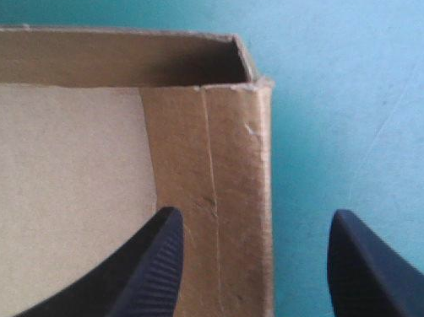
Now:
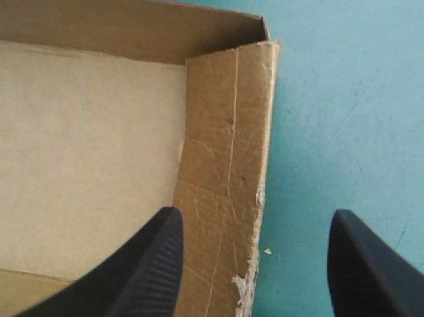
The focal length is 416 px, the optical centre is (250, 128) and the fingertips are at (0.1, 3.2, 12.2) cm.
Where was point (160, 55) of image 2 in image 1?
[102, 81]
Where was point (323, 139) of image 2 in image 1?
[344, 170]
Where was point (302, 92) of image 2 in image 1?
[311, 106]
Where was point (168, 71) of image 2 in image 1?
[119, 96]
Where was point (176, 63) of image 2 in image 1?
[127, 86]
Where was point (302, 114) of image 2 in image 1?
[313, 138]
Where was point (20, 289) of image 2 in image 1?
out of view
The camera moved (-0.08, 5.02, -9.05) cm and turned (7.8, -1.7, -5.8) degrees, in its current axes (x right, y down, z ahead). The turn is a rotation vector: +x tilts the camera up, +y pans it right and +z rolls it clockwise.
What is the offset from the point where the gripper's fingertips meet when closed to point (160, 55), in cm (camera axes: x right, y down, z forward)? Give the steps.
Match in image 1: (102, 81)
Lens distortion: small
Corrected for the turn = (102, 81) rotated by (-7.8, 1.7, 5.8) degrees = (119, 124)
Disparity in y = 124 - 55 = 69 px
Pixels from centre = 124 - 128 = -4 px
Depth = (focal length * move down - pixels from centre * move ahead) / disparity = (416 * 5.02 - (-4) * (-9.05)) / 69 = (2088.32 - 36.2) / 69 = 2052.12 / 69 = 29.7 cm
Right of the camera = (x - centre x) * depth / focal length = (160 - 250) * 29.7 / 416 = -6.4 cm
Down from the camera = (y - centre y) * depth / focal length = (55 - 128) * 29.7 / 416 = -5.2 cm
Offset = (right, down, depth) - fingertips = (-6.4, -5.2, 29.7) - (0.1, 3.2, 12.2) = (-6.5, -8.4, 17.5) cm
Between the fingers? no
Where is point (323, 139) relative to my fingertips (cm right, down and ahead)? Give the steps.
Match in image 1: (344, 170)
Lens distortion: small
Corrected for the turn = (344, 170) rotated by (-7.8, 1.7, 5.8) degrees = (352, 239)
Disparity in y = 239 - 139 = 100 px
Pixels from centre = 239 - 128 = 111 px
Depth = (focal length * move down - pixels from centre * move ahead) / disparity = (416 * 5.02 - 111 * (-9.05)) / 100 = (2088.32 - (-1004.55)) / 100 = 3092.87 / 100 = 30.9 cm
Right of the camera = (x - centre x) * depth / focal length = (323 - 250) * 30.9 / 416 = 5.4 cm
Down from the camera = (y - centre y) * depth / focal length = (139 - 128) * 30.9 / 416 = 0.8 cm
Offset = (right, down, depth) - fingertips = (5.4, 0.8, 30.9) - (0.1, 3.2, 12.2) = (5.3, -2.4, 18.7) cm
Between the fingers? no
